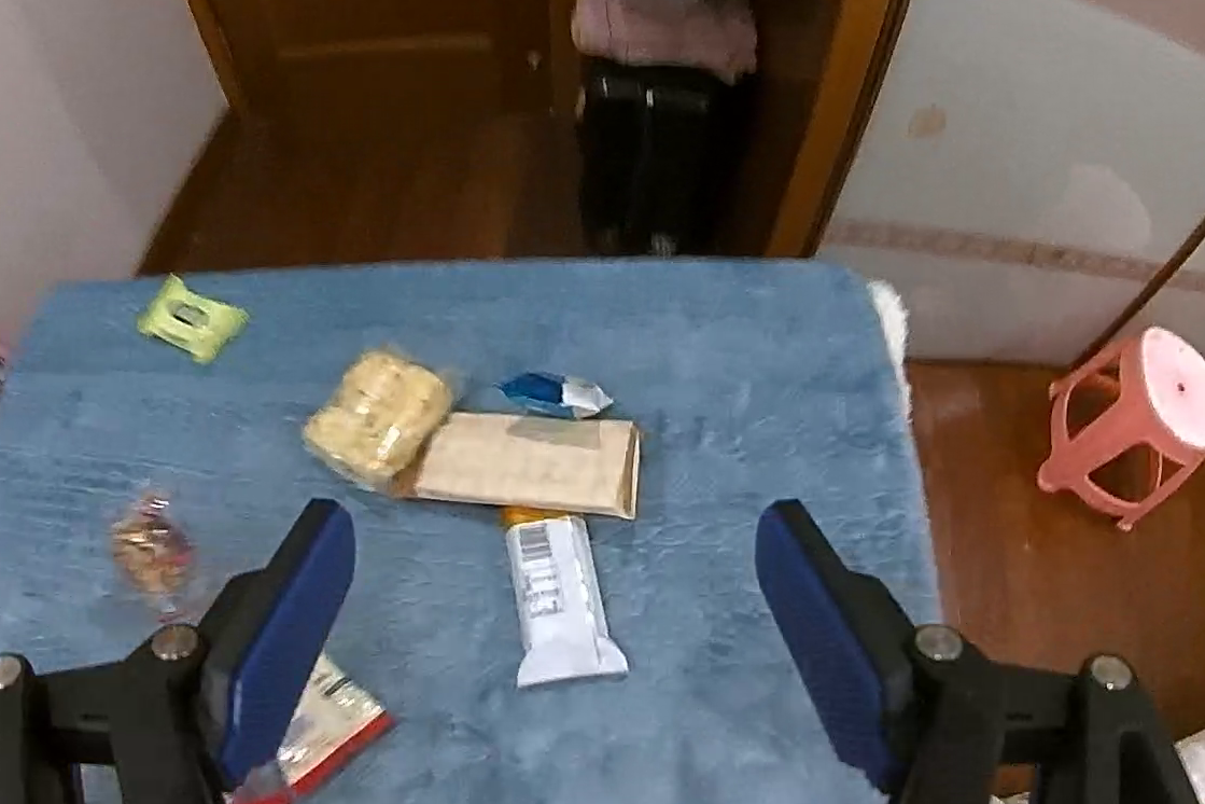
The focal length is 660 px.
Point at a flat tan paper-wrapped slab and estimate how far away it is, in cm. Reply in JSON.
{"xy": [532, 469], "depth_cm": 33.4}
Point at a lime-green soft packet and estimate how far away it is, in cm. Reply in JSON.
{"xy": [191, 320], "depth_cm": 41.3}
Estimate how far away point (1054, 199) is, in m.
0.749
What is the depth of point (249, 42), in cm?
138.7
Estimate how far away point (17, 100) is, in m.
0.813
